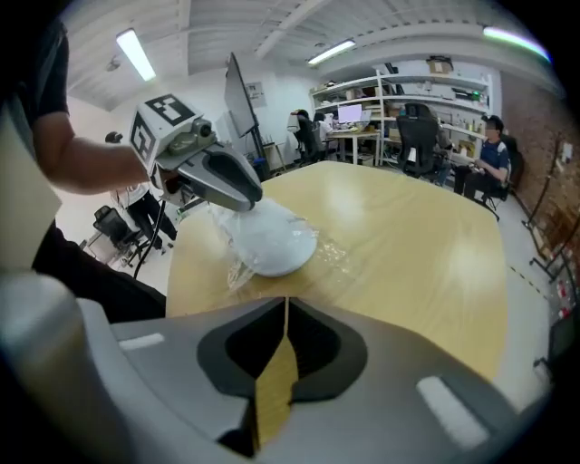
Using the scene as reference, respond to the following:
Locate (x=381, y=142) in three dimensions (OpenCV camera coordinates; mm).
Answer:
(1907, -1774, 2204)

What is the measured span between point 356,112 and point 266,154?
199.7 cm

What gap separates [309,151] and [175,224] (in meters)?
2.802

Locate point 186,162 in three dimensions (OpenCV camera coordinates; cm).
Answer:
(-12.7, -8.2, 13.5)

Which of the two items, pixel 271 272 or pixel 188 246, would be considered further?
pixel 188 246

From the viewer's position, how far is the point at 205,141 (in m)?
0.152

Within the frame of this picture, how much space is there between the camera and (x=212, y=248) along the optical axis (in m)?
0.224

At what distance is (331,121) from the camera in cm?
235.1

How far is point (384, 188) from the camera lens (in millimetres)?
278

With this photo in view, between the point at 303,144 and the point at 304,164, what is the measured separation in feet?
3.937

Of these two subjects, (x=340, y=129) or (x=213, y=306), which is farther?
(x=340, y=129)

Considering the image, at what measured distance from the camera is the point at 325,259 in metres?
0.167

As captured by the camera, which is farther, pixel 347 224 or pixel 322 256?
pixel 347 224

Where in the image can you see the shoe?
(273, 240)

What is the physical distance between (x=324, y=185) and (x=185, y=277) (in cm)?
36.5

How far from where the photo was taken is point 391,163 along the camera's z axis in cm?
240.6

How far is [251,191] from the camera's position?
185 mm

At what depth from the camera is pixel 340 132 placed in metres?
2.093
